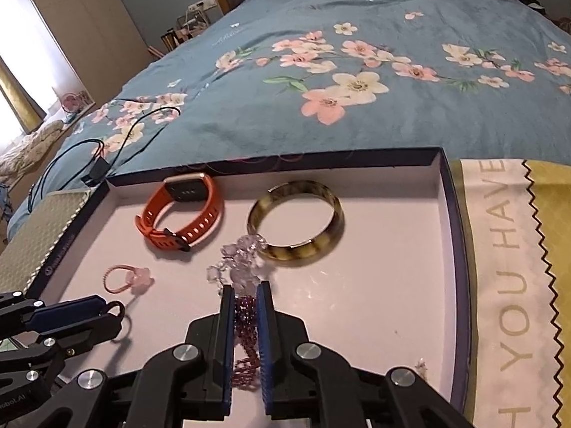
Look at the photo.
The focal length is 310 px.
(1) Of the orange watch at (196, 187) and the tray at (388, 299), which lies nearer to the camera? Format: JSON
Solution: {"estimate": "tray"}
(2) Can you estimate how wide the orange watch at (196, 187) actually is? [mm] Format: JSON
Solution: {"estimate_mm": 66}
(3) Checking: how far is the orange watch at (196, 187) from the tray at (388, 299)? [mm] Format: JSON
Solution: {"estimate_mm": 162}
